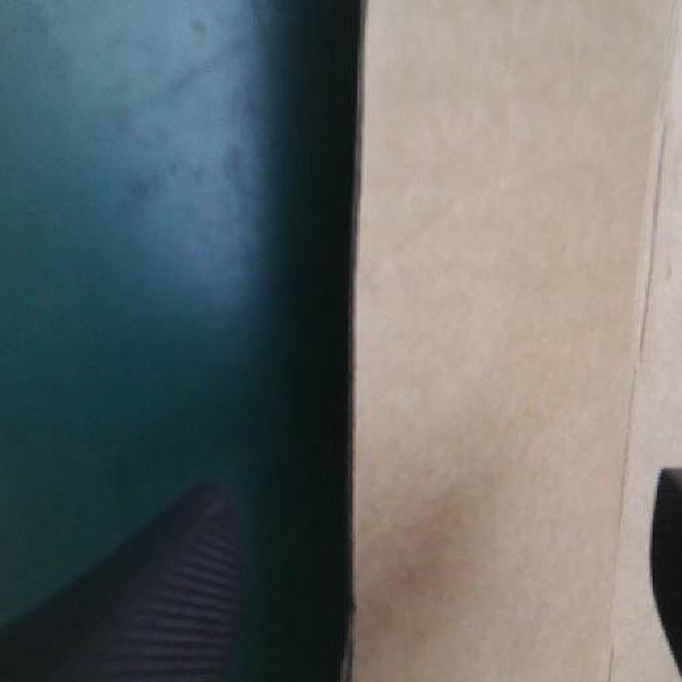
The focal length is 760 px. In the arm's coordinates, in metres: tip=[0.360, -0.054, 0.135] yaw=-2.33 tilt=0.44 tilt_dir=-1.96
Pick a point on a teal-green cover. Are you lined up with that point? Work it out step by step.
Teal-green cover: pixel (106, 231)
Going straight down, the gripper lands at: (339, 423)
Gap right in the image ~ -0.043 m
Gap up in the image ~ 0.046 m
Image right, in the arm's axes = (cos(yaw), sin(yaw)) = (cos(-2.33), sin(-2.33)) = (-0.688, -0.725)
Image up, in the arm's axes = (-sin(yaw), cos(yaw)) = (0.725, -0.688)
Move = gap right * image right + gap up * image up = -0.043 * (-0.688, -0.725) + 0.046 * (0.725, -0.688) = (0.063, 0.000) m
Goal = tip + move = (0.360, -0.054) + (0.063, 0.000) = (0.423, -0.054) m
Distance to move = sqrt(0.063**2 + 0.000**2) = 0.063 m
Lined up (within 0.02 m)? 0.063 >= 0.02, so no
